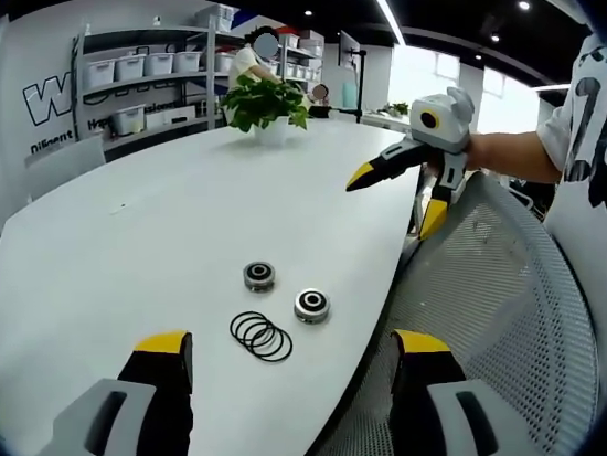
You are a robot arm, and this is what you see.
Comparing the green plant at x=265, y=103 with the spot at pixel x=380, y=253, the object at greater depth is the green plant at x=265, y=103.
Comparing the spot at pixel x=127, y=345 with the spot at pixel x=287, y=254, the object at greater depth is the spot at pixel x=287, y=254.
Comparing the spot at pixel x=307, y=266 with the spot at pixel x=295, y=137, the object at greater depth is the spot at pixel x=295, y=137.
Comparing the spot at pixel x=433, y=67 with the spot at pixel x=200, y=66, the object at greater depth is the spot at pixel x=433, y=67.
